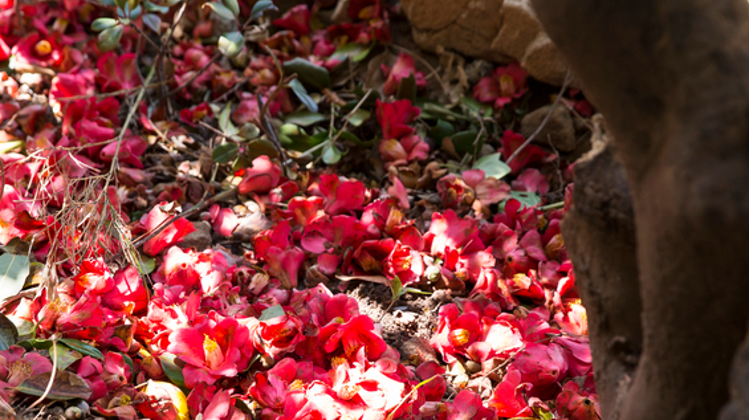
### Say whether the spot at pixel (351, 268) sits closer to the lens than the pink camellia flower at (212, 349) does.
No.

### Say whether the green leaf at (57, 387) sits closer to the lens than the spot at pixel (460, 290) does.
Yes.

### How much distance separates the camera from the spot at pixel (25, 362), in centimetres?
74.0

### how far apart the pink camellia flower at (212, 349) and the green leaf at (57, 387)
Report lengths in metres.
0.119

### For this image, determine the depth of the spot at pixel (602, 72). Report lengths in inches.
20.5

